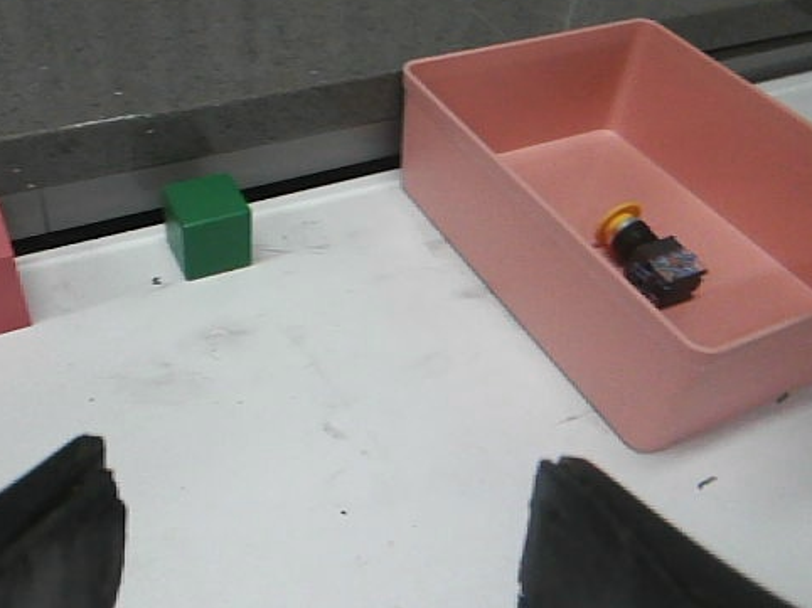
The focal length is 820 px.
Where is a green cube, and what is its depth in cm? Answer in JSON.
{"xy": [208, 218], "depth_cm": 54.4}
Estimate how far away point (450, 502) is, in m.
0.455
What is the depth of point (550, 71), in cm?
66.7
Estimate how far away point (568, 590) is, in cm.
10.0
